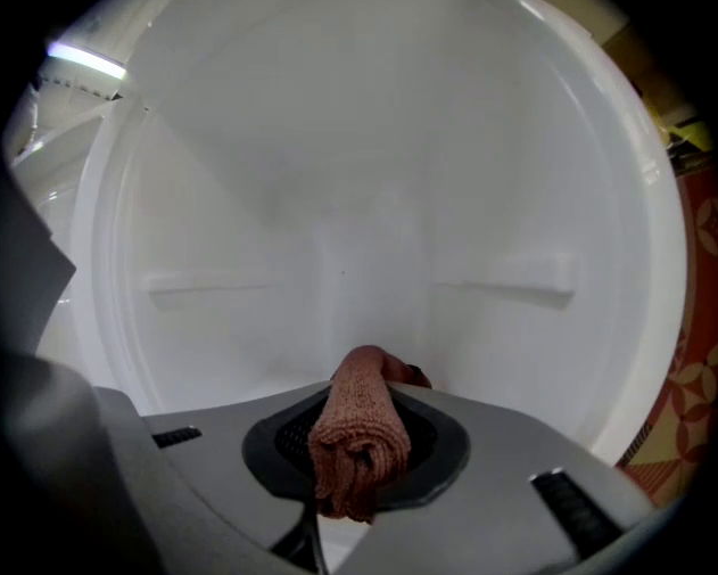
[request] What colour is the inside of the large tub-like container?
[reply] The inside of the container is white.
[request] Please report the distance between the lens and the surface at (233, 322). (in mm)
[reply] The estimated depth of the surface at (233, 322) from the camera is 157 millimeters.
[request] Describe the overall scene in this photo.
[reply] A wide-angle view looks into a smooth white, tub-like interior with a ledge on each side. In the foreground, a grey gripper holds a rolled, reddish-brown textured cloth. A patterned red and tan surface shows at the right, and a bright light is at the upper left.
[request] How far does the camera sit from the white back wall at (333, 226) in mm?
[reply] Seen from the camera, the white back wall at (333, 226) lies at a depth of 189 millimeters.
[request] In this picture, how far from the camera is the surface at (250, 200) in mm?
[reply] The z-distance from the camera to the surface at (250, 200) is 168 millimeters.
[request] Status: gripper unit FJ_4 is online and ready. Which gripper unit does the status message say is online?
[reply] The status message says gripper unit FJ_4 is online.
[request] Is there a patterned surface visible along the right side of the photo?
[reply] Yes, a patterned surface can be seen along the right side.
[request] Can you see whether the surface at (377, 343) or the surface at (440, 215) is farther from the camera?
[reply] Seen from the camera, of the surface at (377, 343) and the surface at (440, 215) the further one is the surface at (377, 343).
